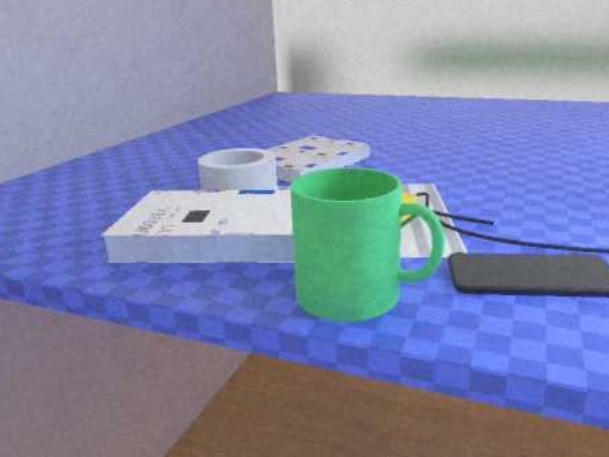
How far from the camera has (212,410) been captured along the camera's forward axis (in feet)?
4.80

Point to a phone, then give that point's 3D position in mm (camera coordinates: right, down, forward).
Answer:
(535, 275), at (210, 43, 469)

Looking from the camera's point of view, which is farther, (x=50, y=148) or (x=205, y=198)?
(x=50, y=148)

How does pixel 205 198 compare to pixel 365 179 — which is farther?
pixel 205 198

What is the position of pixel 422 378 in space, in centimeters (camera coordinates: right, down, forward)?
(8.7, 11.1, 38.9)

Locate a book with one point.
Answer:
(315, 155)

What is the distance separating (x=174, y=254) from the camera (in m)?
0.55

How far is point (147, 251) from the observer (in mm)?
546

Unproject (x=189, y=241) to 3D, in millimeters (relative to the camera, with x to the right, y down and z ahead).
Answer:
(-115, 13, 538)

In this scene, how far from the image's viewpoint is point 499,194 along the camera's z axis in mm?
694

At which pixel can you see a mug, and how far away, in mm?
(353, 241), 404 mm

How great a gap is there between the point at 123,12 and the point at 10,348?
637 millimetres

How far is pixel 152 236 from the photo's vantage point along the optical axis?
53.9 cm

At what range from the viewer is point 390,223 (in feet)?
1.35

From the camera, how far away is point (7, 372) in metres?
0.89

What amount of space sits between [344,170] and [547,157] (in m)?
0.53

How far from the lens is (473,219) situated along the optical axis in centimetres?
60.8

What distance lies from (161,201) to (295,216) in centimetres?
26.2

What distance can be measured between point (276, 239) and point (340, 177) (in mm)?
97
